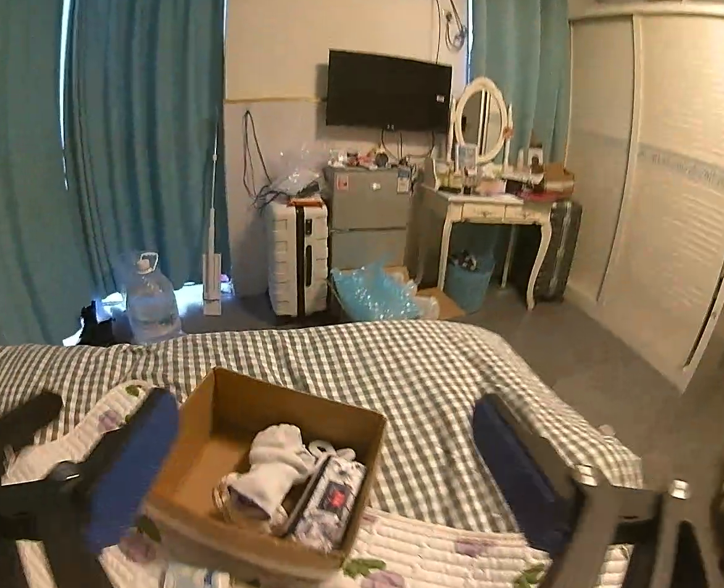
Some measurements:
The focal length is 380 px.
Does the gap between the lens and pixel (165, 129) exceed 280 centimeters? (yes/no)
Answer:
no
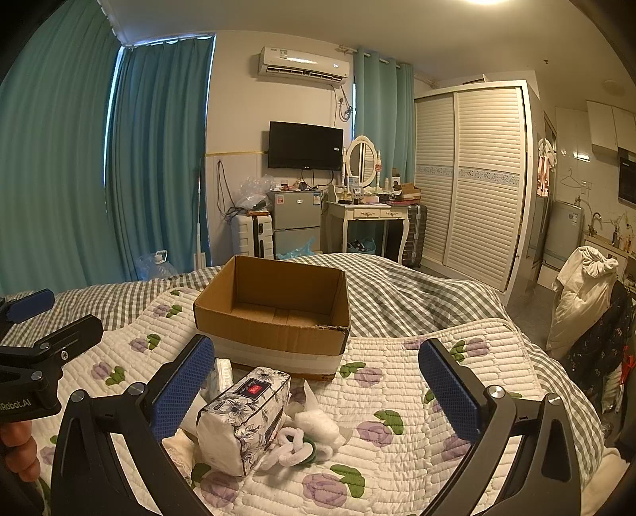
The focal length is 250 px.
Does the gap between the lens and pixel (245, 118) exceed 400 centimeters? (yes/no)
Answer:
no
